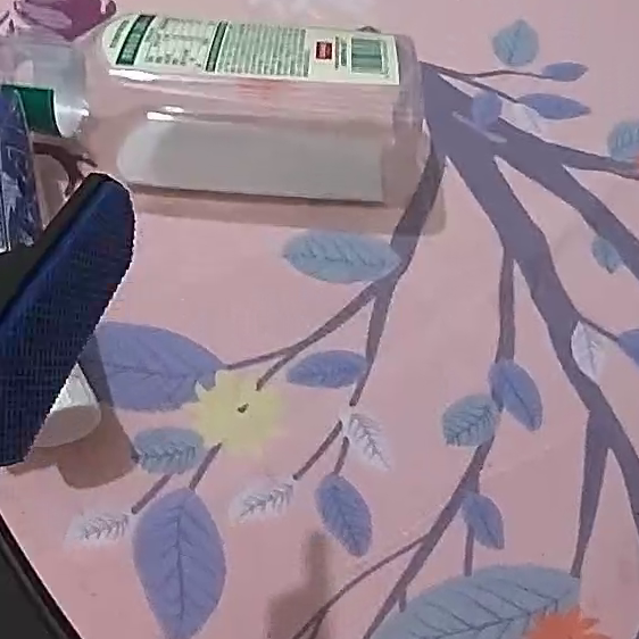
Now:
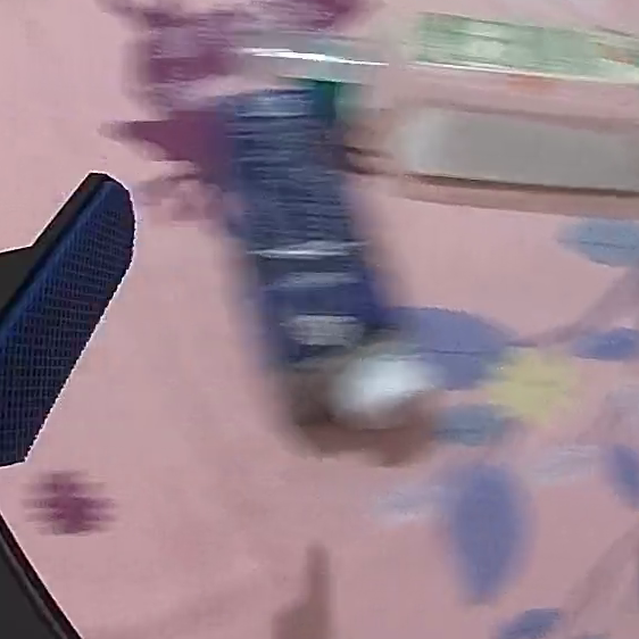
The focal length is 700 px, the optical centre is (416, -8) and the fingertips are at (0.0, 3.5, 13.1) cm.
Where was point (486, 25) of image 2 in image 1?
[192, 25]
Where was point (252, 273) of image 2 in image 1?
out of view
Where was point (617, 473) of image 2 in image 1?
[331, 511]
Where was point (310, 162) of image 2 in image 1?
[5, 170]
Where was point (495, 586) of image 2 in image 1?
[191, 624]
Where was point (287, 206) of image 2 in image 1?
out of view
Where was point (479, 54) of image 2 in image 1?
[174, 55]
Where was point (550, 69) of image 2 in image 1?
[262, 70]
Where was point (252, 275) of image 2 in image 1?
out of view
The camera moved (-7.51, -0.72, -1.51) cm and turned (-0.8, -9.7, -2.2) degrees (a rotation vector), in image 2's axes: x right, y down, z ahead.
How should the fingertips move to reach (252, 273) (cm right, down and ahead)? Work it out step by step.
Match in image 1: out of view, so can't triangulate
Estimated depth ≈ 20.7 cm
Right of the camera ≈ -5.2 cm
Down from the camera ≈ 9.0 cm
From the fingertips = (right, down, depth) - fingertips = (-5.2, 9.0, 20.7) - (0.0, 3.5, 13.1) = (-5.2, 5.5, 7.6) cm
Between the fingers? no
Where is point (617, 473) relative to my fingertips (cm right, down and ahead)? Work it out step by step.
Match in image 1: (331, 511)
Lens distortion: too large to triangulate
Estimated depth ≈ 20.1 cm
Right of the camera ≈ 7.3 cm
Down from the camera ≈ 17.4 cm
From the fingertips = (right, down, depth) - fingertips = (7.3, 17.4, 20.1) - (0.0, 3.5, 13.1) = (7.3, 13.9, 7.0) cm
Between the fingers? no
